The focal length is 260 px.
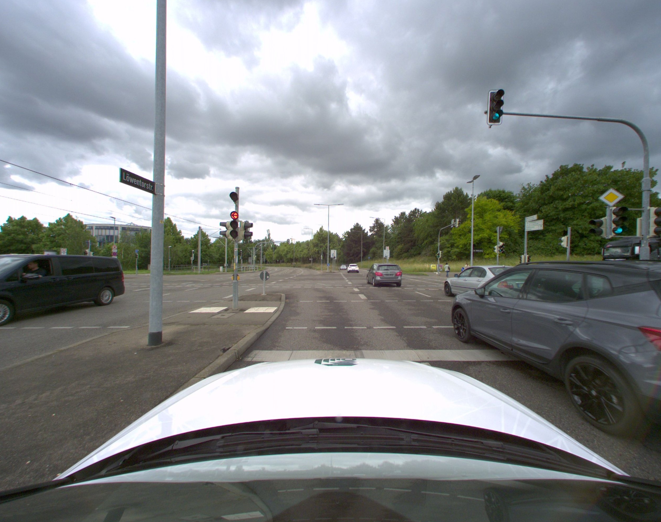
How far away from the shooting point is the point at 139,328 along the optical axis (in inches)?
228

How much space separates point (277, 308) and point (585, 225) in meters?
53.0

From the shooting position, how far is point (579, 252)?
41193 mm

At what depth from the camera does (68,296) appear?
8.22 meters

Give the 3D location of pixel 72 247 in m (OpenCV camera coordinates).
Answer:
(-45.39, -2.40, 45.29)

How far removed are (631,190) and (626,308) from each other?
58429 mm

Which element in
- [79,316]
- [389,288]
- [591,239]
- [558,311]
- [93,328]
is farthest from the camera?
[591,239]

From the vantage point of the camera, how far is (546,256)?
134 feet

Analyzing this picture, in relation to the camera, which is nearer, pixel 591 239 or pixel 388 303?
pixel 388 303

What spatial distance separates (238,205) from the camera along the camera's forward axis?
27.2ft

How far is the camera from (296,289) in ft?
49.2

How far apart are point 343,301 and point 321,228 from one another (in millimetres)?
53976

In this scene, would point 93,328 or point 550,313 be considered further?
point 93,328

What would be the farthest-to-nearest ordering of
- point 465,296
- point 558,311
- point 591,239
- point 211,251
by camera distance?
point 211,251
point 591,239
point 465,296
point 558,311

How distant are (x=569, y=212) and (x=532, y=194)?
12536mm

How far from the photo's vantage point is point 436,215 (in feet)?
183

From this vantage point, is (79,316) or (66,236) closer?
(79,316)

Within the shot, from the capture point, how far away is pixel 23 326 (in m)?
6.47

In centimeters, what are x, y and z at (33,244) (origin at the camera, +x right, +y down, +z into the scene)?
(-6197, -334, 5365)

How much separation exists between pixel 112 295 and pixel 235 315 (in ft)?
21.0

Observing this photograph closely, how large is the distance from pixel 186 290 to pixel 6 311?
27.1ft

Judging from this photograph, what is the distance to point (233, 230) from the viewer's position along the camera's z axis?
26.5ft

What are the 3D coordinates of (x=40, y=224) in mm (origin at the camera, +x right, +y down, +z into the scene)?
(-63613, -7859, 56478)
